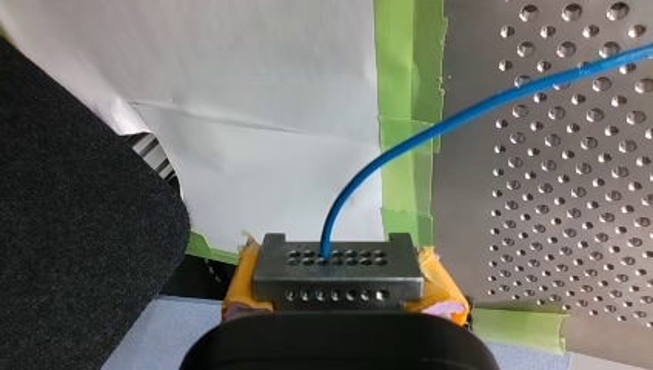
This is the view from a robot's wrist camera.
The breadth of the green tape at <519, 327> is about 3 centimetres.
